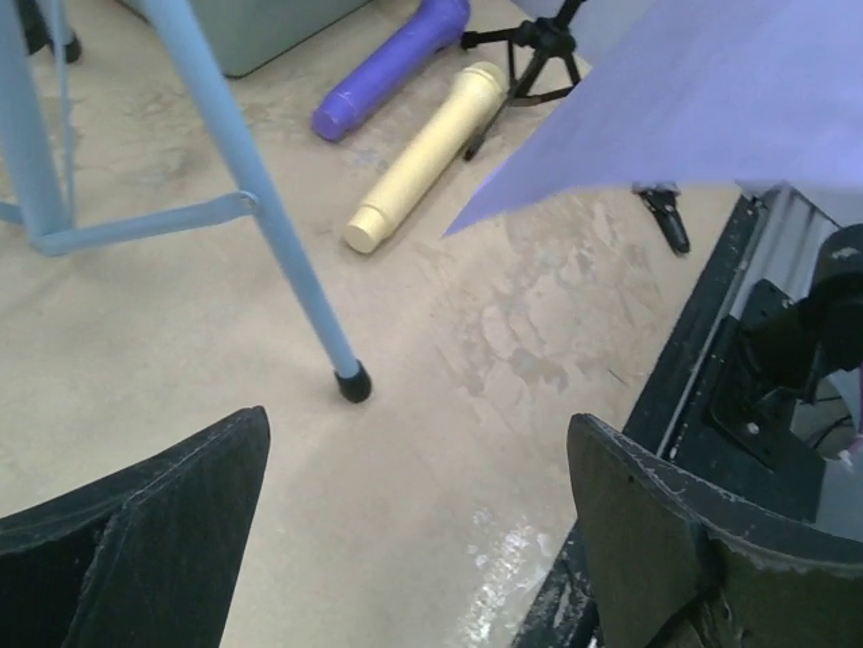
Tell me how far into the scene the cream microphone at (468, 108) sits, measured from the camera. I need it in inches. 19.0 in
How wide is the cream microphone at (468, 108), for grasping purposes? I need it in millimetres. 33 mm
